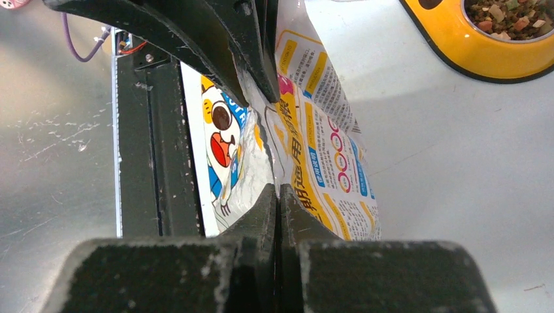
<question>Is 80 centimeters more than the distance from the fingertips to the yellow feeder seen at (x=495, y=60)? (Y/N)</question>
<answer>Y</answer>
